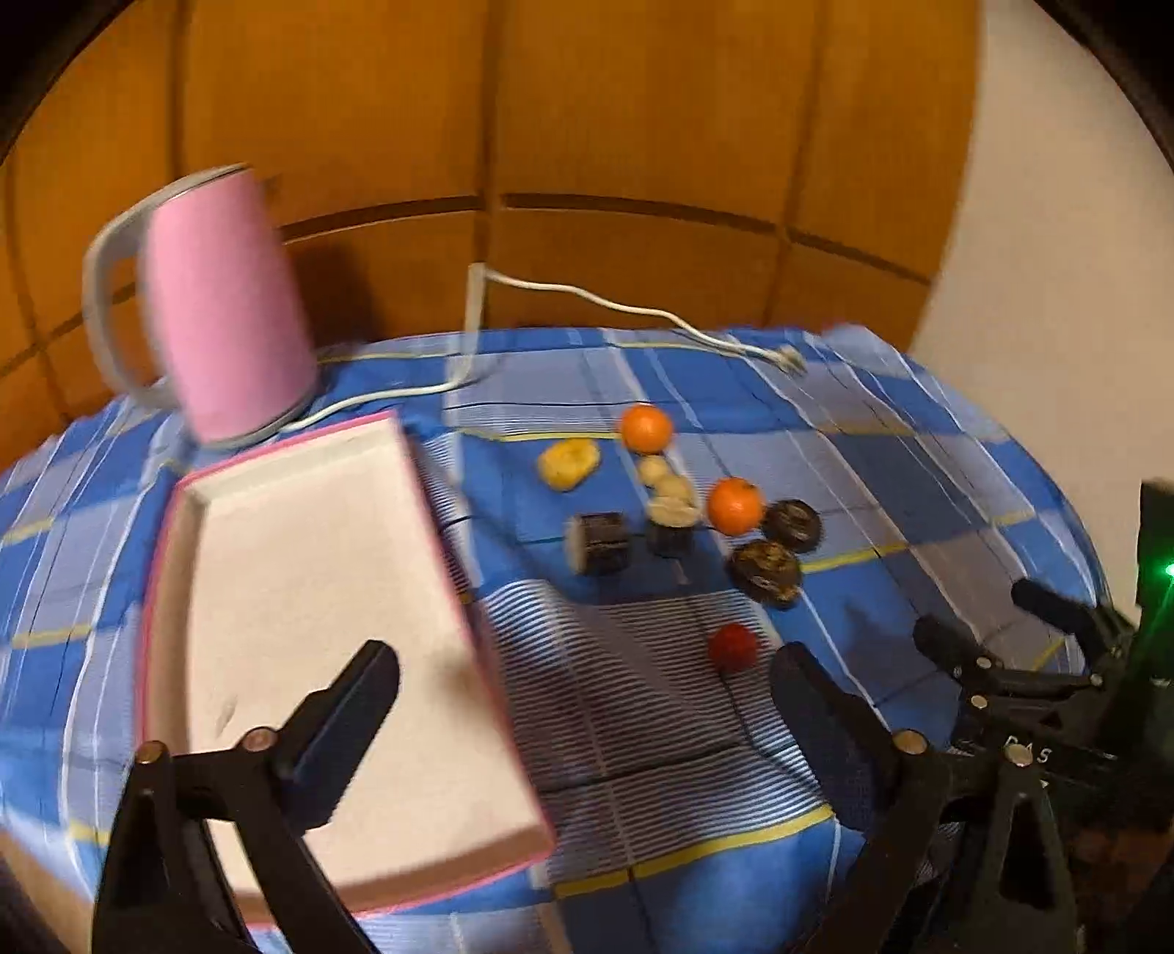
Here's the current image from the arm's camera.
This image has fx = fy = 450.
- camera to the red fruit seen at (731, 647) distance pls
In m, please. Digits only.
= 0.209
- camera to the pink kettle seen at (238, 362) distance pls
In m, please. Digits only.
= 0.269
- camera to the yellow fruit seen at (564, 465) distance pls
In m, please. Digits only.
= 0.293
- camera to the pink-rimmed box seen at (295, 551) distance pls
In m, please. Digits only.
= 0.242
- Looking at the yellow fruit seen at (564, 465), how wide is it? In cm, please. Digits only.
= 3.0
